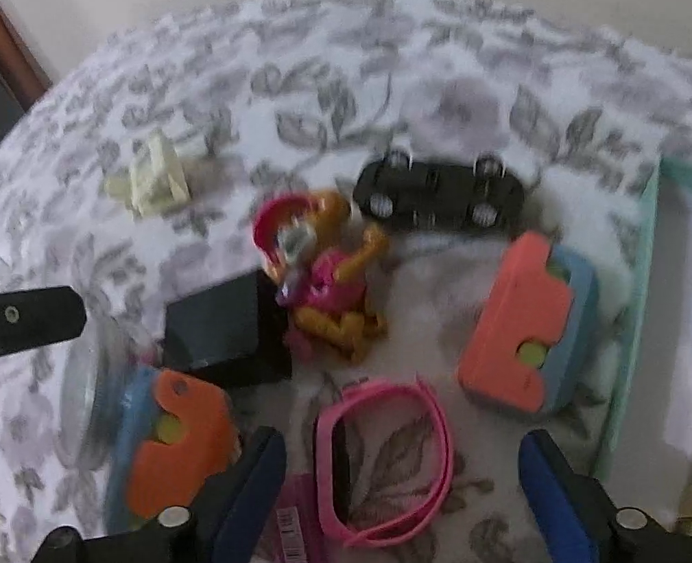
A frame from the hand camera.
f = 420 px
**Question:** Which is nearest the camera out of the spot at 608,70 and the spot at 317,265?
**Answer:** Comparing how far the spot at 608,70 and the spot at 317,265 are from the camera, the nearer is the spot at 317,265.

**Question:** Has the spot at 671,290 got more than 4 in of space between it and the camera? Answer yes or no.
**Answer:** yes

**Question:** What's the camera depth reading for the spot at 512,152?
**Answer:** The spot at 512,152 is at a depth of 8.1 in.

